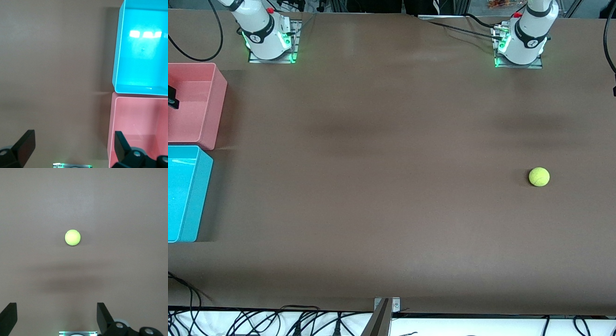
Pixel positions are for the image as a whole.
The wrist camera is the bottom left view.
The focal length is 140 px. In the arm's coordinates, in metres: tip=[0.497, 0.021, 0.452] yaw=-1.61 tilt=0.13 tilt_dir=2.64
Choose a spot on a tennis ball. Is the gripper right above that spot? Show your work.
Tennis ball: at (72, 237)
Going straight down, the gripper lands at: (69, 247)
Error right in the picture: about 0.016 m
Error up in the picture: about 0.046 m
Picture right, in the arm's axes = (cos(yaw), sin(yaw)) = (cos(-1.61), sin(-1.61)) = (-0.039, -0.999)
Picture up, in the arm's axes = (-sin(yaw), cos(yaw)) = (0.999, -0.039)
Move = error right * picture right + error up * picture up = 0.016 * (-0.039, -0.999) + 0.046 * (0.999, -0.039) = (0.045, -0.018) m
New position = tip + move = (0.497, 0.021) + (0.045, -0.018) = (0.542, 0.003) m
Length of the move = sqrt(0.045^2 + (-0.018)^2) = 0.048 m
Lined up (within 0.02 m)? 0.048 >= 0.02, so no
